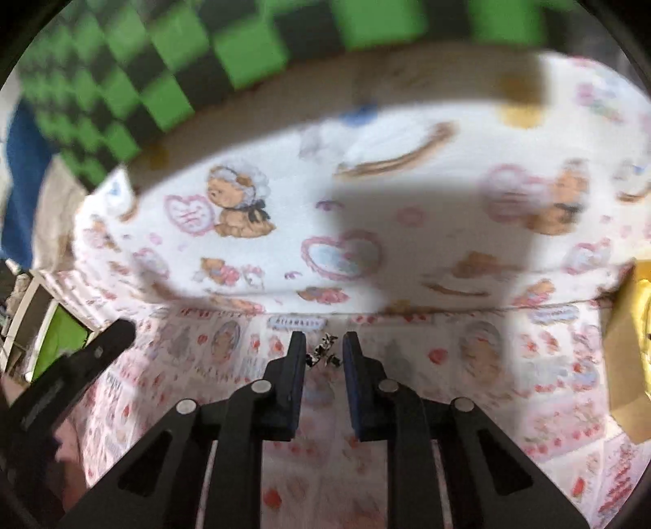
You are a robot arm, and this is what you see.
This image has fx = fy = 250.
From where the camera stands, is the spot at pixel (227, 136) or the spot at pixel (407, 338) closer? Return JSON.
Answer:
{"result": "spot at pixel (227, 136)"}
What is the distance between the camera and the printed cloth at pixel (468, 387)? Measure in cm. Return JSON.
Answer:
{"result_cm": 10.4}
camera to the small silver charm at pixel (324, 353) distance pls
Measure in cm. Return JSON.
Answer:
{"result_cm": 14.1}
How far away from the viewer does the spot at pixel (318, 397) sit? Measure in cm. Return JSON.
Answer:
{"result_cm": 12.7}
whether the spot at pixel (173, 267) is farther from the viewer than the spot at pixel (465, 379)
Return JSON.
Answer:
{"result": true}
distance camera the spot at pixel (192, 222)
Measure in cm. Return JSON.
Answer:
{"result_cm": 10.2}
